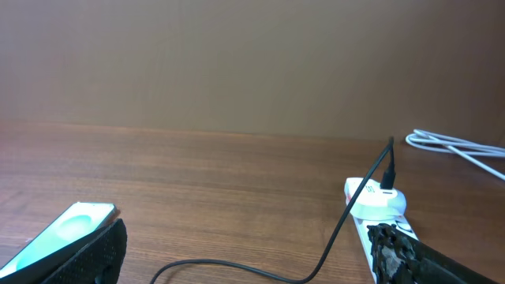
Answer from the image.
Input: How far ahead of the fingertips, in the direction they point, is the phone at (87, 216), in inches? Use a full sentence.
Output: In the pointing direction, the distance still to close between the jaws and the phone at (87, 216) is 8.1in.
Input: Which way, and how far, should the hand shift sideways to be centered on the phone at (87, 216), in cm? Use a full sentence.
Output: The lateral move that lines the hand up with the phone at (87, 216) is 22.8cm to the left.
